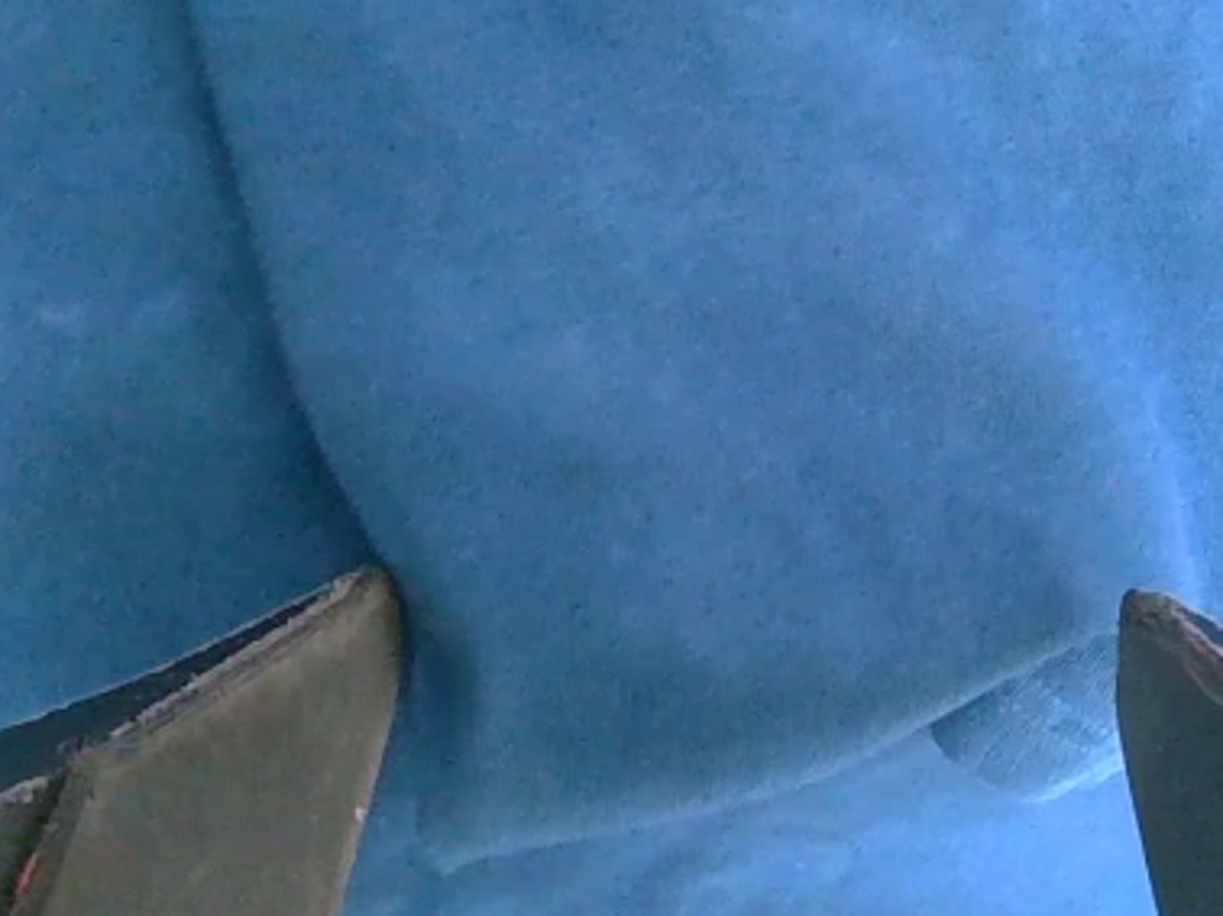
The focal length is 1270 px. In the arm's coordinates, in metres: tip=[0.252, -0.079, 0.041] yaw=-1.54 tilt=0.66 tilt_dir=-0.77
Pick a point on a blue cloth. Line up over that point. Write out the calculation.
Blue cloth: pixel (797, 192)
Where the gripper would land: (709, 565)
Offset right in the image ≈ 0.017 m
Offset up in the image ≈ 0.042 m
Image right, in the arm's axes = (cos(yaw), sin(yaw)) = (cos(-1.54), sin(-1.54)) = (0.031, -1.000)
Image up, in the arm's axes = (-sin(yaw), cos(yaw)) = (1.000, 0.031)
Move = offset right × image right + offset up × image up = 0.017 × (0.031, -1.000) + 0.042 × (1.000, 0.031) = (0.043, -0.016) m
Target = tip + move = (0.252, -0.079) + (0.043, -0.016) = (0.295, -0.095) m
Length of the move = √(0.043² + (-0.016)²) = 0.046 m
Already lined up (within 0.02 m)? 0.046 ≥ 0.02, so no
